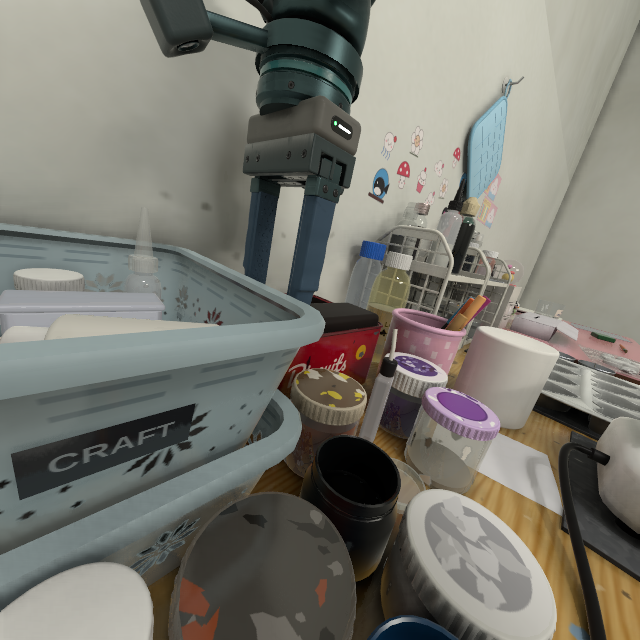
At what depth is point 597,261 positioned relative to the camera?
1.511 meters

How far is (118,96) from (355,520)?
0.311 meters

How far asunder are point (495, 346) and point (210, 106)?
364 mm

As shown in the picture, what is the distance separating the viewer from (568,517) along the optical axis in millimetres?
180

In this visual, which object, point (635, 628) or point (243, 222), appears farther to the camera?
point (243, 222)

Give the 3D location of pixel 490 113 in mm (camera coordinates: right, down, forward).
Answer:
(360, -436, 571)

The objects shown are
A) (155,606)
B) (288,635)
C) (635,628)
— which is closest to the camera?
(288,635)

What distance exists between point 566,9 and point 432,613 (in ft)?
4.051

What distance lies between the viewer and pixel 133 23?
19.0 cm

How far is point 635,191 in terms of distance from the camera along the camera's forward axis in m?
1.401

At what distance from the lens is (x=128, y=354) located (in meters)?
0.062

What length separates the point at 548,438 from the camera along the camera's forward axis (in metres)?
0.301

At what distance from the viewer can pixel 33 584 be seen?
65mm

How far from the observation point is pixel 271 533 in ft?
0.311

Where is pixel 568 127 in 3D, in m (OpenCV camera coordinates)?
(1.026, -0.795, 1.117)

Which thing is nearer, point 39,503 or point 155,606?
point 39,503

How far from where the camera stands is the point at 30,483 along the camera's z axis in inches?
2.63

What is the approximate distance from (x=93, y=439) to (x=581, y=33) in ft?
4.836

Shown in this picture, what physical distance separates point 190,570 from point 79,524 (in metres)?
0.034

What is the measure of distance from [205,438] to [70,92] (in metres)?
0.246

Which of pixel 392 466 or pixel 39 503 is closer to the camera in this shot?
pixel 39 503

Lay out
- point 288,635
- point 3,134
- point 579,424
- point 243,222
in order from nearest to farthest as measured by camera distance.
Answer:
point 288,635, point 3,134, point 243,222, point 579,424

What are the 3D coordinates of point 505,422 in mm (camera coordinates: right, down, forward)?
(204, 113, 298)
